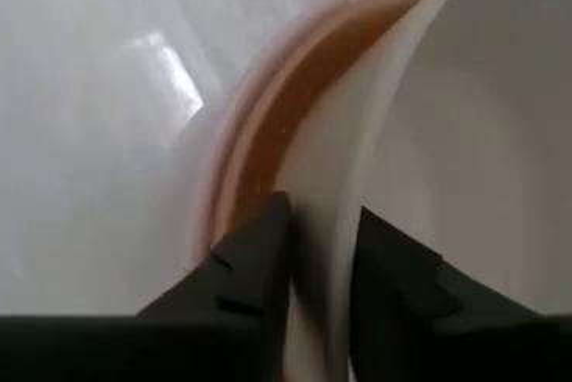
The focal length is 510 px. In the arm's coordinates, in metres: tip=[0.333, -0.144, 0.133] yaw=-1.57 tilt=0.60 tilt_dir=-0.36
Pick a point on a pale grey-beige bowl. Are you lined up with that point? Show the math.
Pale grey-beige bowl: pixel (541, 158)
Spot straight below the gripper: (219, 221)
Error right in the picture ~ 0.088 m
Error up in the picture ~ 0.019 m
Picture right, in the arm's axes = (cos(yaw), sin(yaw)) = (cos(-1.57), sin(-1.57)) = (0.001, -1.000)
Picture up, in the arm's axes = (-sin(yaw), cos(yaw)) = (1.000, 0.001)
Move = error right * picture right + error up * picture up = 0.088 * (0.001, -1.000) + 0.019 * (1.000, 0.001) = (0.019, -0.088) m
Target = tip + move = (0.333, -0.144) + (0.019, -0.088) = (0.352, -0.232) m
Distance to move = sqrt(0.019**2 + (-0.088)**2) = 0.090 m
Lined up (within 0.02 m)? 0.090 >= 0.02, so no
